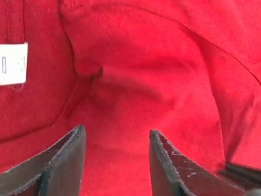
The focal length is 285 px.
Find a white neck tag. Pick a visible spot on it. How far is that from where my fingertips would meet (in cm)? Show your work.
Where the fingertips would meet: at (116, 134), depth ~ 14.9 cm
White neck tag: at (12, 64), depth ~ 18.6 cm
Ahead = object depth - fingertip depth = 18.6 - 14.9 = 3.7 cm
Right of the fingertips ~ -7.1 cm
Down from the fingertips ~ -4.2 cm
Total distance = sqrt(ahead**2 + right**2 + down**2) = sqrt(3.7**2 + (-7.1)**2 + (-4.2)**2) = 9.0 cm
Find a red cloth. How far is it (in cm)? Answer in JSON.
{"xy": [172, 34], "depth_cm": 24.2}
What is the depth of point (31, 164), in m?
0.094
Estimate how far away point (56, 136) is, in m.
0.227
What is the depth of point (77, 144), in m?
0.123
